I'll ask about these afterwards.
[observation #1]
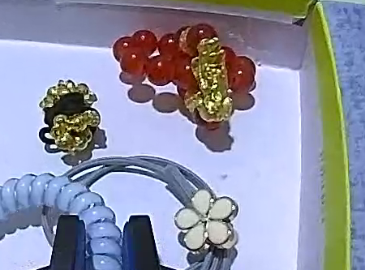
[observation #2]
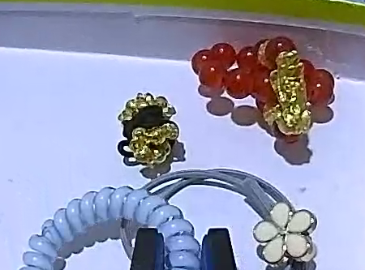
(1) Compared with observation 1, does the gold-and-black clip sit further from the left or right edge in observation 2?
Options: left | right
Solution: left
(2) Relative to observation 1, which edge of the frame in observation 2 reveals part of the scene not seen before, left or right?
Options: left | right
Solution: left
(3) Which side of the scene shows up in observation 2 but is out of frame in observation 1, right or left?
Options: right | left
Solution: left
